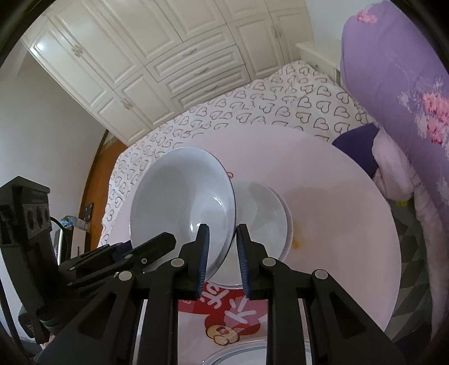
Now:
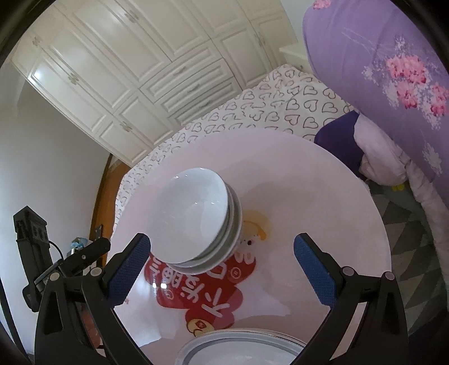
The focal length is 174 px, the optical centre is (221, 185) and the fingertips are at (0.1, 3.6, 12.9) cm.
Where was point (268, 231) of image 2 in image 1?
[301, 242]
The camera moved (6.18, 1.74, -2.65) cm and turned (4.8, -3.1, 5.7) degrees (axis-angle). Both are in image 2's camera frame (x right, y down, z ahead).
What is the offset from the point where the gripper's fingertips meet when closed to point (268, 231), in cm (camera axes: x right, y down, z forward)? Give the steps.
Same point in image 1: (301, 242)
Lens distortion: too large to triangulate
Depth ~ 21.8 cm
Right of the camera ~ 6.3 cm
Down from the camera ~ 6.2 cm
Offset = (right, down, depth) - fingertips = (6.3, 6.2, 21.8) - (0.1, 3.6, 12.9) = (6.2, 2.6, 8.9) cm
Would the fingertips close on that exact spot? no
